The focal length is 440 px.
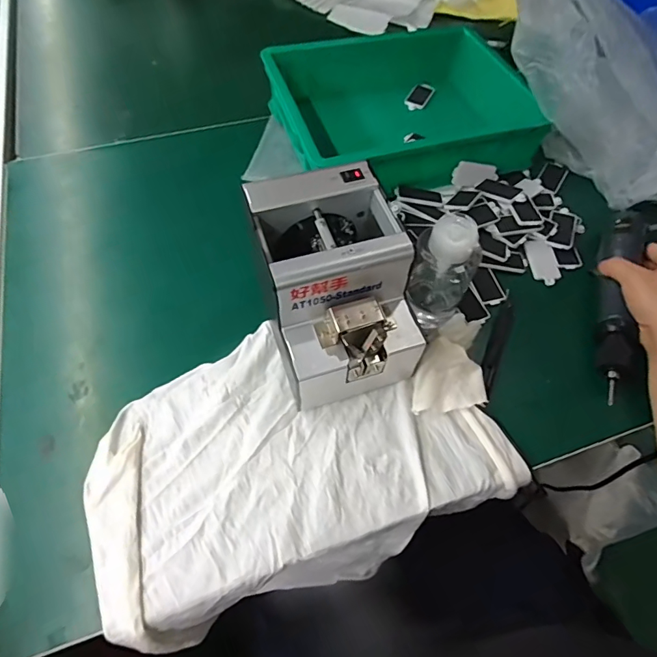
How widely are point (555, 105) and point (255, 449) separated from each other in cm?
53.6

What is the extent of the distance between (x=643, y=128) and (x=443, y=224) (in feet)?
1.14

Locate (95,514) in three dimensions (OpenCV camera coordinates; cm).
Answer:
(-20.2, 16.2, 37.9)

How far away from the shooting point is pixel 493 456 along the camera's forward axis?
0.42 m

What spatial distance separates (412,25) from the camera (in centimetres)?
77.8

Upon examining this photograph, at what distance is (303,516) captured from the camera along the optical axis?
0.39 metres

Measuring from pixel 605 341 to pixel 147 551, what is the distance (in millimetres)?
492

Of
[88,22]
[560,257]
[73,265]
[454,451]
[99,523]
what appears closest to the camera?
[99,523]

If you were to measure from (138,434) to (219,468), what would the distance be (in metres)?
0.09

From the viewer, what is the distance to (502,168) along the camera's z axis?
60.7cm

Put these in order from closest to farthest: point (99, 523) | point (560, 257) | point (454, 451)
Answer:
point (99, 523), point (454, 451), point (560, 257)

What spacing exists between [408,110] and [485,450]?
0.53 m

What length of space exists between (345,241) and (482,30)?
0.69 m

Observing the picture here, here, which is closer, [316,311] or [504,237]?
[316,311]

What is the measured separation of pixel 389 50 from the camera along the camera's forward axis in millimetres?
677

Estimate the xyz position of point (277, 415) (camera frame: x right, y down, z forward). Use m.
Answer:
(-0.051, 0.087, 0.436)

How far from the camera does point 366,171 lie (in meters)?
0.41

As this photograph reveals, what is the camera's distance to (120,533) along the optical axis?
37.4 cm

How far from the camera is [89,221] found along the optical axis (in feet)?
2.05

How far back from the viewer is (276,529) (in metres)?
0.38

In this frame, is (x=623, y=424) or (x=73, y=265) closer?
(x=623, y=424)

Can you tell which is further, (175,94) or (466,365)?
(175,94)

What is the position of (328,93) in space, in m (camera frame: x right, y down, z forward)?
(0.001, -0.368, 0.682)
